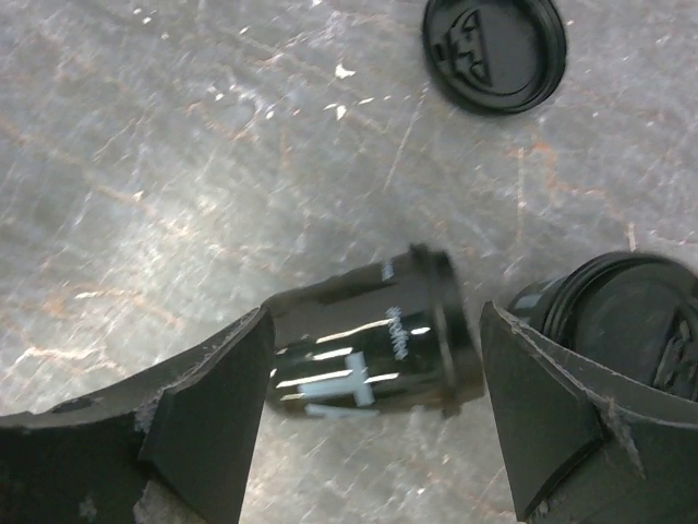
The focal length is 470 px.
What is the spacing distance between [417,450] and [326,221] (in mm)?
150

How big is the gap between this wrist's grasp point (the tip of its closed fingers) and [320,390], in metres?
0.081

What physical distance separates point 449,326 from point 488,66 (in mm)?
174

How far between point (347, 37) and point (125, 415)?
276 millimetres

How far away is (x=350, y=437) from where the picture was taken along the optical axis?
11.14 inches

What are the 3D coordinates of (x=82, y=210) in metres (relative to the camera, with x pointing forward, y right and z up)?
(0.280, -0.152, 0.030)

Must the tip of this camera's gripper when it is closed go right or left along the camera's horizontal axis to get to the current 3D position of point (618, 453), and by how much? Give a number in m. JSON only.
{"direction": "right", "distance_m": 0.027}

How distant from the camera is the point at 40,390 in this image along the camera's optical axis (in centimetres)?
27.5

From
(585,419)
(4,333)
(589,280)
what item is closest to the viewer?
(585,419)

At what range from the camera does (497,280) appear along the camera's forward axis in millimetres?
291

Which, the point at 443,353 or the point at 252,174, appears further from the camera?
the point at 252,174

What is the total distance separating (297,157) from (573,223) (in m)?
0.180

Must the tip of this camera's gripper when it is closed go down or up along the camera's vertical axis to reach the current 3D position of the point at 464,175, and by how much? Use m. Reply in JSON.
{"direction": "up", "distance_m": 0.072}

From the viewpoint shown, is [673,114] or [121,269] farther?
[673,114]

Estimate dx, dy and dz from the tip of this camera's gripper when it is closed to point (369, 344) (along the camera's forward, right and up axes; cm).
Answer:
(5.9, 0.0, -1.9)

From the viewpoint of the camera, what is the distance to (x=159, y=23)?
0.938 ft

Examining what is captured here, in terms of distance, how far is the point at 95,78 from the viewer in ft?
0.928

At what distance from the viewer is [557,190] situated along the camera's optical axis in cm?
29.6

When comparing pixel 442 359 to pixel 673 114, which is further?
pixel 673 114

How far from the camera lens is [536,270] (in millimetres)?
293

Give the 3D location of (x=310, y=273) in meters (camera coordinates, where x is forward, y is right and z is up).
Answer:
(0.285, -0.022, -0.007)

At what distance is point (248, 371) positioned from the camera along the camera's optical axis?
119 millimetres

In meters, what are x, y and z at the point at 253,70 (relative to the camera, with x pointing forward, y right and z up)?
(0.288, -0.057, 0.115)

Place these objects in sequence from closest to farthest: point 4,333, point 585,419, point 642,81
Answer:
point 585,419, point 4,333, point 642,81

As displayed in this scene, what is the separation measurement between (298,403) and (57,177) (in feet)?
0.630

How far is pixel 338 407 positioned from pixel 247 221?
0.412 feet

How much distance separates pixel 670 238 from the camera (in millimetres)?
299
